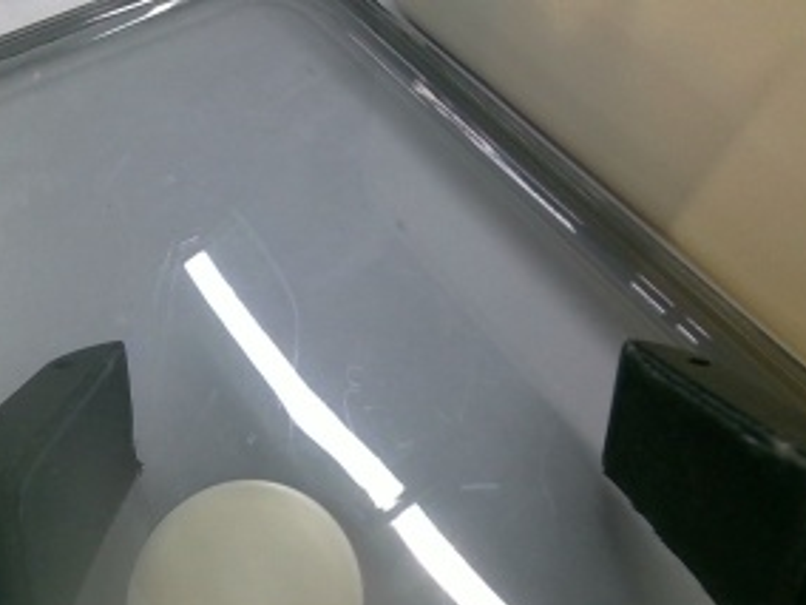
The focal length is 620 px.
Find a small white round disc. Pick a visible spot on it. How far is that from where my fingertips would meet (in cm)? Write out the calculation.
Where the fingertips would meet: pixel (362, 387), depth ≈ 11.2 cm
Small white round disc: pixel (245, 595), depth ≈ 9.5 cm
Ahead = object depth - fingertip depth = 9.5 - 11.2 = -1.7 cm
Right of the fingertips ≈ -1.9 cm
Down from the fingertips ≈ 3.1 cm
Distance = √(ahead² + right² + down²) = √((-1.7)² + (-1.9)² + 3.1²) = 4.0 cm
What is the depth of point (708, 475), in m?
0.072
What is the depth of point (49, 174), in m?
0.141
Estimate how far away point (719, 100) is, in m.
0.101
